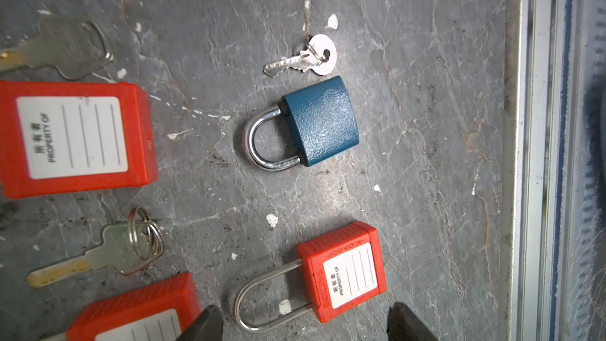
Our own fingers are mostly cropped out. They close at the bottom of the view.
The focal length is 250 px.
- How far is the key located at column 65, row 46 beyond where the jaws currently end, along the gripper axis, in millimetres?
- About 56 millimetres.
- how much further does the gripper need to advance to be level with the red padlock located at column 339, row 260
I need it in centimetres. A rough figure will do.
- 4 centimetres in the pointing direction.
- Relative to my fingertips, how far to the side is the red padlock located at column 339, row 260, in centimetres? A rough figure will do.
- 2 centimetres right to line up with the red padlock located at column 339, row 260.
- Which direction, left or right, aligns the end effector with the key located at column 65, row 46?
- Left, I think.
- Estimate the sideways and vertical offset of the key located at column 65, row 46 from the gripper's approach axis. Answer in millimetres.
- In the gripper frame, pointing the fingers straight at the key located at column 65, row 46 calls for a shift of 99 millimetres left and 88 millimetres up.
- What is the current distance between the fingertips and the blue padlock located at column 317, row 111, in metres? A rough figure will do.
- Estimated at 0.09 metres.
